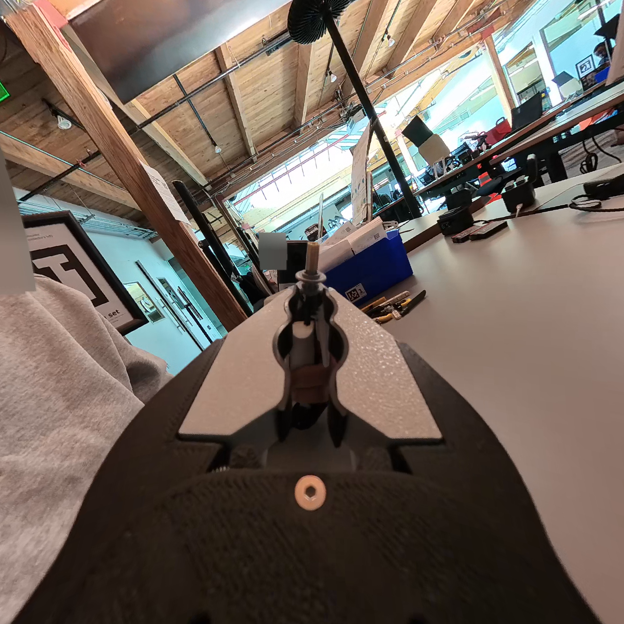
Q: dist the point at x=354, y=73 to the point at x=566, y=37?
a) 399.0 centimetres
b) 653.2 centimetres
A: b)
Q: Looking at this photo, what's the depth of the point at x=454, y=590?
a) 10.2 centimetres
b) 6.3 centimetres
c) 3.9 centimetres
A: c)
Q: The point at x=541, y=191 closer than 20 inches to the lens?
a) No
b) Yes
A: a)
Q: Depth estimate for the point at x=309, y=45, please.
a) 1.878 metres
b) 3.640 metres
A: b)
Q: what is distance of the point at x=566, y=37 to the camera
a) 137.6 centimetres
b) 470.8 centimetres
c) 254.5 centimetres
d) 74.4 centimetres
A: b)
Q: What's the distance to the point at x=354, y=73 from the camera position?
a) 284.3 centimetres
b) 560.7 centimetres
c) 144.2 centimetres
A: c)
